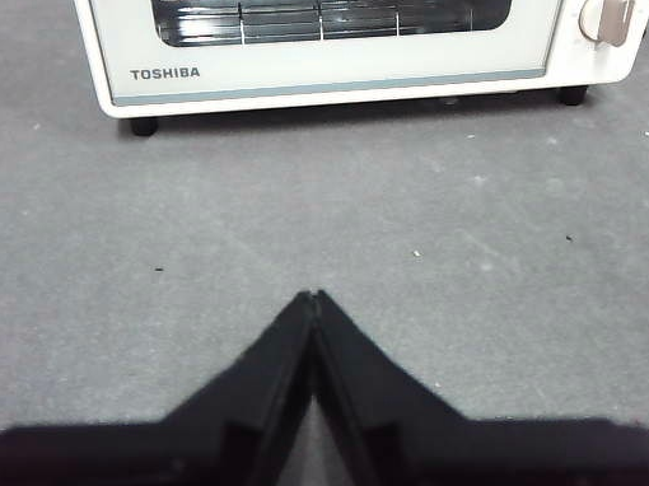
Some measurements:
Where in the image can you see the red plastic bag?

This image doesn't seem to have a red plastic bag in it.

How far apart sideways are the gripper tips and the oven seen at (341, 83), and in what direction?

Right 1.9 cm

